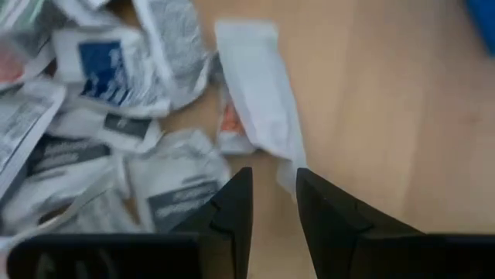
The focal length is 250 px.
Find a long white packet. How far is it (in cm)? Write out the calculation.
Position in the image: (259, 101)
Edge pixels: (241, 20), (287, 191)
Span in pixels = sqrt((287 - 241)**2 + (191 - 20)**2) = 177 px
Real span ~ 9.1 cm
Distance = focal length * real span / span in pixels = 250 * 9.1 / 177 = 12.9 cm
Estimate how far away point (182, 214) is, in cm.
12.2
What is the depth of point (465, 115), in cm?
14.6
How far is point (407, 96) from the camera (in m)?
0.144
